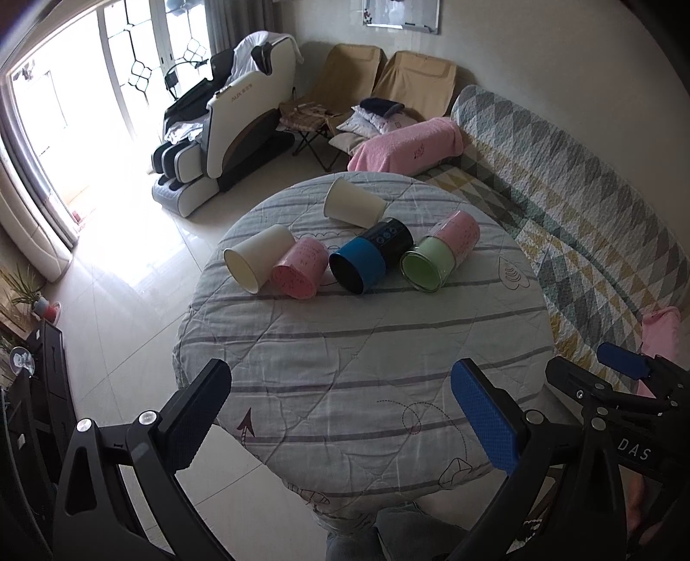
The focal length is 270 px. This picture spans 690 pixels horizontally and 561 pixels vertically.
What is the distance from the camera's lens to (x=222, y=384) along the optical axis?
99 millimetres

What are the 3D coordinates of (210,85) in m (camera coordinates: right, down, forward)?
(-1.025, -1.585, 1.499)

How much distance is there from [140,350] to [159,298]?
314mm

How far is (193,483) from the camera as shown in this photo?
2.332 feet

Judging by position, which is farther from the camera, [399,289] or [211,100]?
[211,100]

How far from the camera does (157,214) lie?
5.345 ft

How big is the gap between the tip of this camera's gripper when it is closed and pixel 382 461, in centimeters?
19.9

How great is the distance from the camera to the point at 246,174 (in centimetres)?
176.1

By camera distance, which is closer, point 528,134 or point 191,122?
point 528,134

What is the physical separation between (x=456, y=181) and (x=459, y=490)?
52.78 inches

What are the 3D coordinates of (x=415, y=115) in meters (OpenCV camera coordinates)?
(0.459, -1.011, 1.320)

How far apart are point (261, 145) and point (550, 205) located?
1901 mm

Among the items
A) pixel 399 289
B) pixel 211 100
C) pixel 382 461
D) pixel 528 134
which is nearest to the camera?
pixel 382 461

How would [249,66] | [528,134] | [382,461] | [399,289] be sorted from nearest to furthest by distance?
[382,461] < [399,289] < [528,134] < [249,66]

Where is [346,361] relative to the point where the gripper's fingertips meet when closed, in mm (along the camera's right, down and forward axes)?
(10, 60, 182)

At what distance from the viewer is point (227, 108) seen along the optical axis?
124.7 centimetres

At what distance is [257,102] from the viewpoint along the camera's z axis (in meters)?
1.434

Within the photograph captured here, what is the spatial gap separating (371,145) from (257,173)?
46.90 inches

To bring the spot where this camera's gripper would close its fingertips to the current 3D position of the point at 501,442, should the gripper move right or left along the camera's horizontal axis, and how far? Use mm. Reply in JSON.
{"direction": "right", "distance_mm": 52}

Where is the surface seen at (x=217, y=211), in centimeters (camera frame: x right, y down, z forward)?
(-80.4, -48.1, 159.0)

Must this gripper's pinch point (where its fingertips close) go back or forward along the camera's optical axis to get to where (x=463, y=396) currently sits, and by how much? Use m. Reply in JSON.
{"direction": "back", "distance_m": 0.035}

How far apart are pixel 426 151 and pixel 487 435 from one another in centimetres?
119.9

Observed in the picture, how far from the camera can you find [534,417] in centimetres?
6.1

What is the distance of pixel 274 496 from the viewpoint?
0.721 m

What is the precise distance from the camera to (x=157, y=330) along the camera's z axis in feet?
3.629

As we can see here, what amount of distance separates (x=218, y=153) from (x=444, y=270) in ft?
5.339
